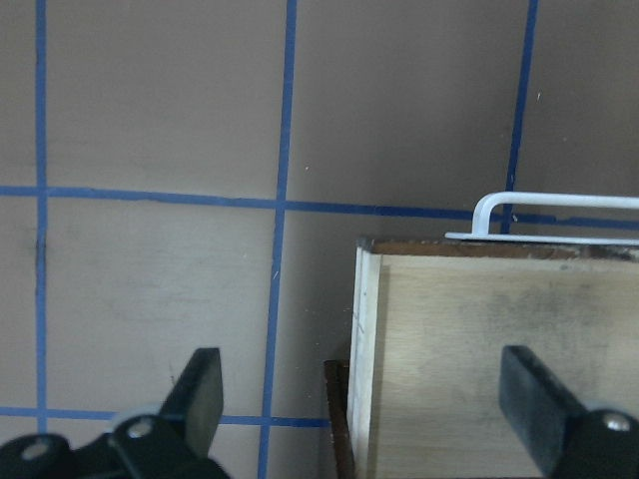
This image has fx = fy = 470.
### Tell me the distance between the camera and pixel column 238, row 202.
48.0 cm.

### What's the depth of pixel column 216, row 56 in this frame?
46.0 cm.

### Estimate depth: pixel column 546, row 28.
47.2 cm.

### Distance of pixel column 373, row 65 from camera < 60 cm?
Yes.

### Compute the depth of pixel column 202, row 262 in camera coordinates.
48.7 cm.

### Can you estimate how far pixel column 202, row 262 is from pixel column 546, row 28?
42.6 cm.

### What's the distance from my viewpoint to pixel column 505, row 101?
48.0 cm.

